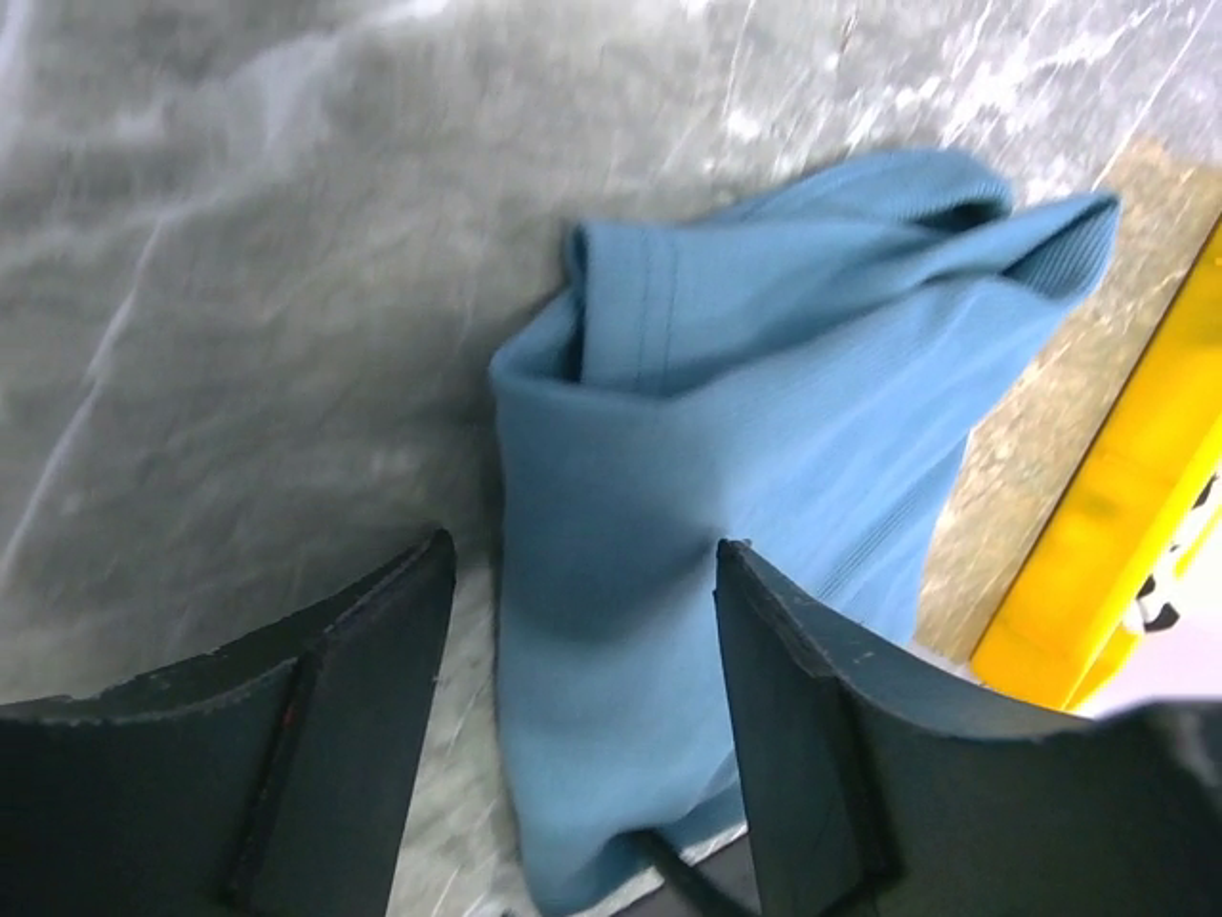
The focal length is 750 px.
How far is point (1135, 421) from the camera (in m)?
0.45
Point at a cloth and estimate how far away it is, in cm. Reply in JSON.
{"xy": [774, 371], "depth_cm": 15.3}
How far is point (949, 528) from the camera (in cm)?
35.8
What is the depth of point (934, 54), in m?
0.18
